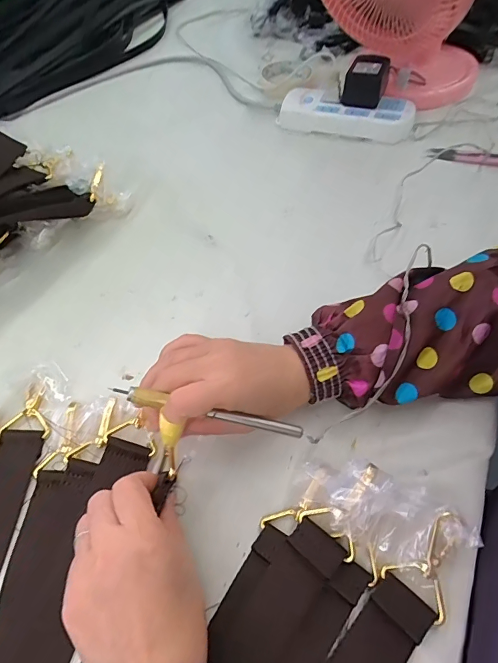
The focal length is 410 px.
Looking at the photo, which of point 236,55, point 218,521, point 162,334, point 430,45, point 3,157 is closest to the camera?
point 218,521

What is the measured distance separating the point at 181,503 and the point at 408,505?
163mm

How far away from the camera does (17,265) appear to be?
46.6cm

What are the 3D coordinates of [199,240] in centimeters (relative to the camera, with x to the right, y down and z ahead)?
(-5.7, -10.6, 47.4)

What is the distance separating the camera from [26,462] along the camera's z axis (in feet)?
1.091

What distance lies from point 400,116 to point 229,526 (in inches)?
21.16

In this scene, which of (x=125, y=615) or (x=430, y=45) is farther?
(x=430, y=45)

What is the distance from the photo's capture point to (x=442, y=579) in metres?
0.260

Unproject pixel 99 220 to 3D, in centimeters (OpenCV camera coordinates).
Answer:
(-18.3, -13.6, 49.8)

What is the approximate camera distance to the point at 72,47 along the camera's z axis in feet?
2.616

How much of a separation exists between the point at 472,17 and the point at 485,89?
106 mm

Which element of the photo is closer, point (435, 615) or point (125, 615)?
point (125, 615)

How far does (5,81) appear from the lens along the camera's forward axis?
765mm

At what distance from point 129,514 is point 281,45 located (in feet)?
2.871

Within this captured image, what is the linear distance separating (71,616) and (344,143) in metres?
0.612

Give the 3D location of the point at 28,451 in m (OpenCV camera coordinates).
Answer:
(-0.182, 0.099, 0.337)

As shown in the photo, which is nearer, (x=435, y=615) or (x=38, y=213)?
(x=435, y=615)

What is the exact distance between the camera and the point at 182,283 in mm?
438

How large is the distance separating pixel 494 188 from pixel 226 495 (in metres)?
0.475

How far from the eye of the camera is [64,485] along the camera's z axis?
31.2 centimetres

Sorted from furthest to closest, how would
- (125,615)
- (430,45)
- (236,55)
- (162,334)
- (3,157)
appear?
(236,55) > (430,45) > (3,157) > (162,334) > (125,615)

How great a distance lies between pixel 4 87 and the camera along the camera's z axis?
768mm

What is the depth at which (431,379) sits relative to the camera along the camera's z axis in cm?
31.0
